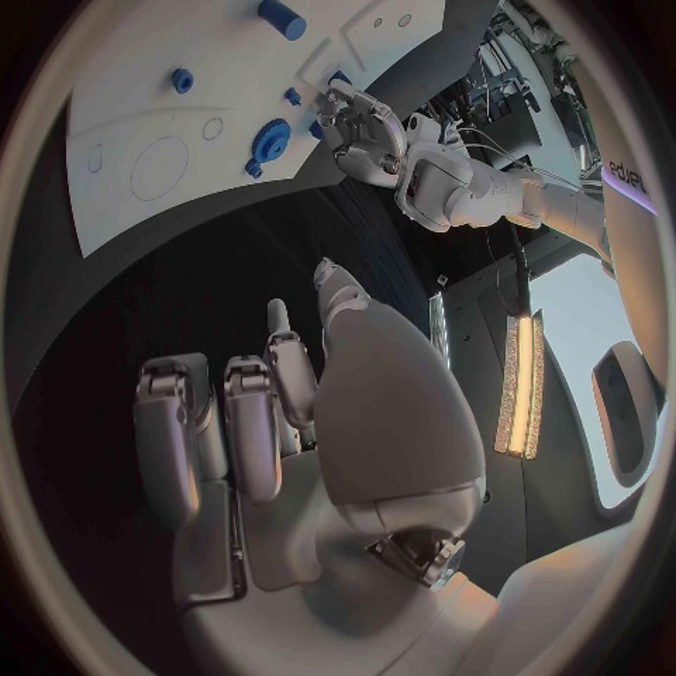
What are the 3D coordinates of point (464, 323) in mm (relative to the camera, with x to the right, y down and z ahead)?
(1599, -143, 1983)

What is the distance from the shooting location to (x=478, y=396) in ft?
4.618

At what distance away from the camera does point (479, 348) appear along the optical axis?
1.649 metres

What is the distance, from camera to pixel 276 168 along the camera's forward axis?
30.5 cm

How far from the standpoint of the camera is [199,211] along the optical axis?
244mm

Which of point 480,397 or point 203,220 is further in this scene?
point 480,397

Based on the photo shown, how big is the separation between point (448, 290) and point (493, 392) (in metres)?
1.574

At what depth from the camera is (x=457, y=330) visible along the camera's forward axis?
2.014 metres

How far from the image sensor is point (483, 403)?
133.1 cm

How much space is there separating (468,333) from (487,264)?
107.2cm

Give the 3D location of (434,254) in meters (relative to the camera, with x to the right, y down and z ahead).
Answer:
(1.486, -0.976, 2.434)

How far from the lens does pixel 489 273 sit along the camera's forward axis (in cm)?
202.9

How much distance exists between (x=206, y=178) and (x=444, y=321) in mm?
2646

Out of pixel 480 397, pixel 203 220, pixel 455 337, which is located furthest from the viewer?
pixel 455 337

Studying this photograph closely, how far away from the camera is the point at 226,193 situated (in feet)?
0.872

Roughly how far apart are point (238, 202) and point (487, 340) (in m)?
2.255

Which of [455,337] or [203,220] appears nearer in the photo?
[203,220]

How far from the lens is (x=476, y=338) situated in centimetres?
173.7

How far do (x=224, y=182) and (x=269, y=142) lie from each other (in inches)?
3.31

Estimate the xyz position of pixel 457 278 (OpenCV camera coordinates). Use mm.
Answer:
(1869, -719, 2442)

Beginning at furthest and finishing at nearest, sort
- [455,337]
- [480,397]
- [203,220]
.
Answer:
[455,337] → [480,397] → [203,220]

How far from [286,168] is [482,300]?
2537 millimetres
